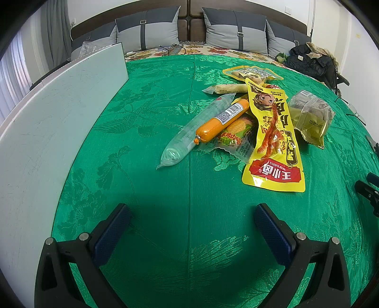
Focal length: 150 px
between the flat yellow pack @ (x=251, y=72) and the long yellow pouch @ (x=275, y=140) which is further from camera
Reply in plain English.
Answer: That's the flat yellow pack.
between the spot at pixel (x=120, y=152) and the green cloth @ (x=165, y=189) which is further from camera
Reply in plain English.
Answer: That's the spot at pixel (x=120, y=152).
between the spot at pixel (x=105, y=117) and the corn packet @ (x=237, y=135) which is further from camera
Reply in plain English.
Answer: That's the spot at pixel (x=105, y=117).
